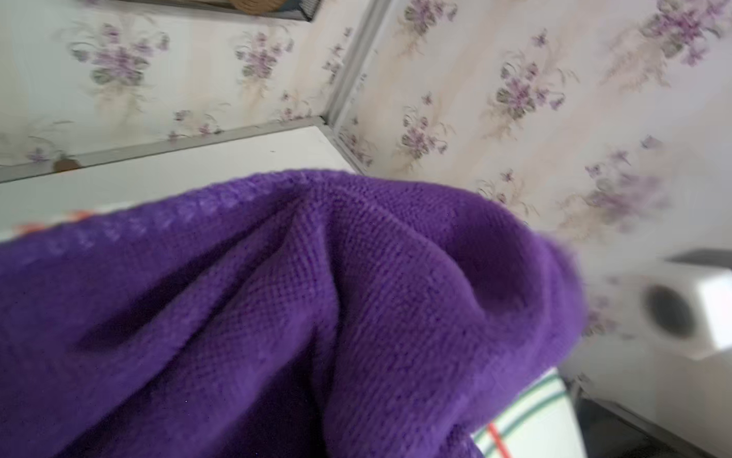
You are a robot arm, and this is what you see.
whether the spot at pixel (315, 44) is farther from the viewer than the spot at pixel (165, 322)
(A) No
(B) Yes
(B) Yes
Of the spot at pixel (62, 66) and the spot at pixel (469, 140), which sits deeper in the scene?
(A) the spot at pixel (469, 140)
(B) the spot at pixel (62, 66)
(A) the spot at pixel (469, 140)
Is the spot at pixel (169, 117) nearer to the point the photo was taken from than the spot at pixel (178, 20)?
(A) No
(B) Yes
(A) No
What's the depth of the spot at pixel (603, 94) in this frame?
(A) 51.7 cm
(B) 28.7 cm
(A) 51.7 cm
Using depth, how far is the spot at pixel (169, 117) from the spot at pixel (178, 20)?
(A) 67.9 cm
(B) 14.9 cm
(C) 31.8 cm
(B) 14.9 cm
